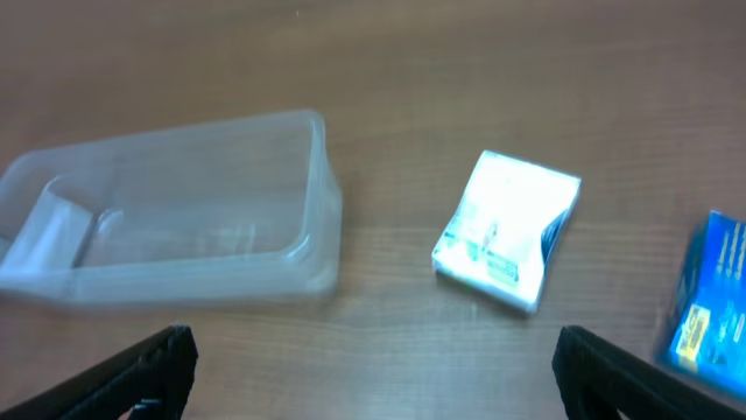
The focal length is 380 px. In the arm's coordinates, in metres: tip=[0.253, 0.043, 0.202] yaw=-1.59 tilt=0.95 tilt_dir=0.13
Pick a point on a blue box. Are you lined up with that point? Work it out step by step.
Blue box: at (705, 340)
Where the gripper would land if lowered straight down: (428, 393)
Offset right in the picture: about 0.176 m
Offset up in the picture: about 0.026 m
Picture right, in the arm's axes = (cos(yaw), sin(yaw)) = (cos(-1.59), sin(-1.59)) = (-0.019, -1.000)
Picture up, in the arm's axes = (-sin(yaw), cos(yaw)) = (1.000, -0.019)
Move = offset right * picture right + offset up * picture up = 0.176 * (-0.019, -1.000) + 0.026 * (1.000, -0.019) = (0.023, -0.176) m
Target = tip + move = (0.253, 0.043) + (0.023, -0.176) = (0.276, -0.133) m
Length of the move = sqrt(0.023^2 + (-0.176)^2) = 0.177 m
Lined up (within 0.02 m)? 0.177 >= 0.02, so no
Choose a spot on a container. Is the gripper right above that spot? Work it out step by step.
Container: at (188, 214)
Where the gripper would land if lowered straight down: (428, 393)
Offset right in the picture: about -0.252 m
Offset up in the picture: about 0.180 m
Picture right, in the arm's axes = (cos(yaw), sin(yaw)) = (cos(-1.59), sin(-1.59)) = (-0.019, -1.000)
Picture up, in the arm's axes = (-sin(yaw), cos(yaw)) = (1.000, -0.019)
Move = offset right * picture right + offset up * picture up = -0.252 * (-0.019, -1.000) + 0.180 * (1.000, -0.019) = (0.185, 0.249) m
Target = tip + move = (0.253, 0.043) + (0.185, 0.249) = (0.438, 0.292) m
Length of the move = sqrt(0.185^2 + 0.249^2) = 0.310 m
Lined up (within 0.02 m)? 0.310 >= 0.02, so no
